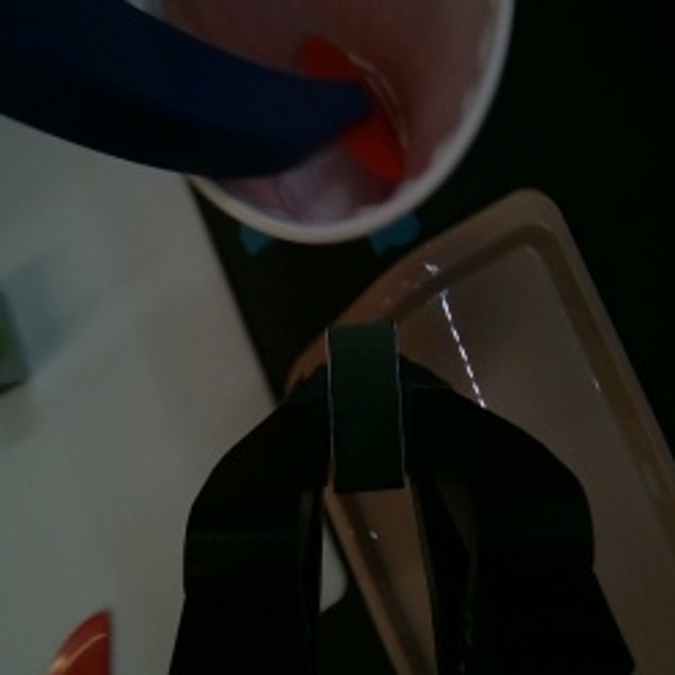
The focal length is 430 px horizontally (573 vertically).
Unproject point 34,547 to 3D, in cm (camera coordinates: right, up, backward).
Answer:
(-15.9, -8.2, -22.3)

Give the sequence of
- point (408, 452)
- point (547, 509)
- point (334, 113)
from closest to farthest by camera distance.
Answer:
1. point (547, 509)
2. point (408, 452)
3. point (334, 113)

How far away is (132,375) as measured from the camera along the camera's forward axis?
0.728ft

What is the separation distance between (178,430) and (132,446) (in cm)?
2.6

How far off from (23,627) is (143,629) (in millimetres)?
64

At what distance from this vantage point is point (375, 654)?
0.210 metres

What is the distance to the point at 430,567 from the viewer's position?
10.5 centimetres

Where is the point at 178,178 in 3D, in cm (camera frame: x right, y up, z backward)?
(-8.3, 6.2, -22.3)

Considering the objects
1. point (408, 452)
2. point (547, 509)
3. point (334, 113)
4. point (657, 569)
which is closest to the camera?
point (547, 509)

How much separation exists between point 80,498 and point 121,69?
194 millimetres

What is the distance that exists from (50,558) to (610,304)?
30.1cm

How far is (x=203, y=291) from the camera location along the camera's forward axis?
0.220m

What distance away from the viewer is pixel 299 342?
21.6cm

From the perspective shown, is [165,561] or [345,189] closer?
[345,189]

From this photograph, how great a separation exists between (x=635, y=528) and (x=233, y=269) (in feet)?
0.720

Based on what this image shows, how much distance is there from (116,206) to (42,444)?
10.1cm

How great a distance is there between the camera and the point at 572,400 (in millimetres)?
206

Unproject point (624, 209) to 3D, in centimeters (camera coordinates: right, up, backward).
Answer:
(14.2, 4.7, -20.7)

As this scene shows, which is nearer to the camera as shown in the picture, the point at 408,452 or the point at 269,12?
the point at 408,452

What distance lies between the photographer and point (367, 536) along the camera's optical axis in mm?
210

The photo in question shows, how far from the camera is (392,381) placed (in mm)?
119

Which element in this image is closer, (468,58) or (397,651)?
(468,58)

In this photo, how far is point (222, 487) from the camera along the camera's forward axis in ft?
0.262
